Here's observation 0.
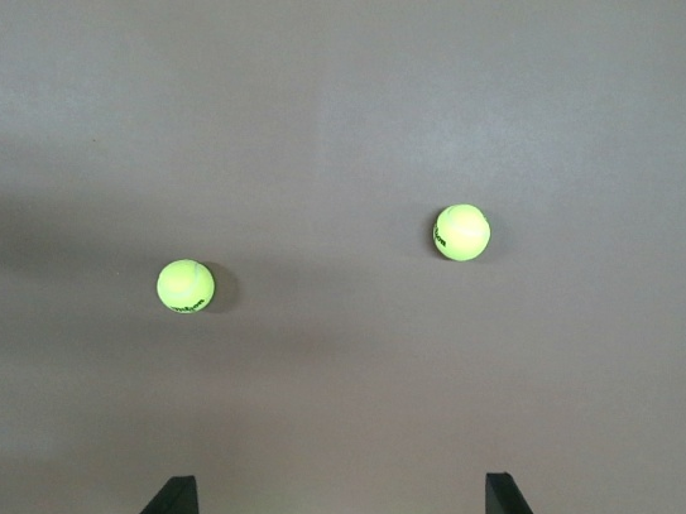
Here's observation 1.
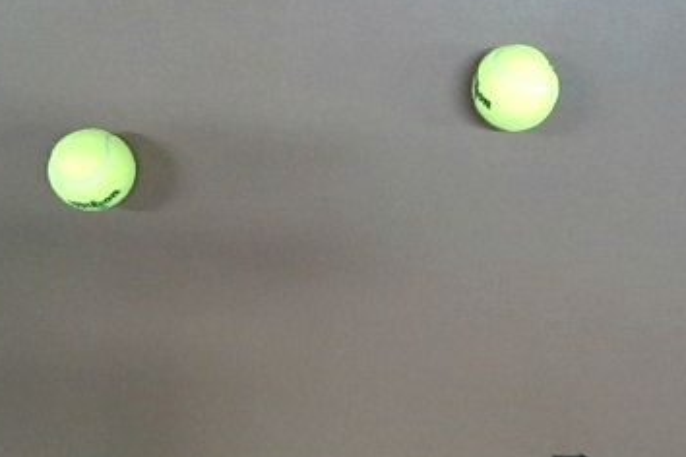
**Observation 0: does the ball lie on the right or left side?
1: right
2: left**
1

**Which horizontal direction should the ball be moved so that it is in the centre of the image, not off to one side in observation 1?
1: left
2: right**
1

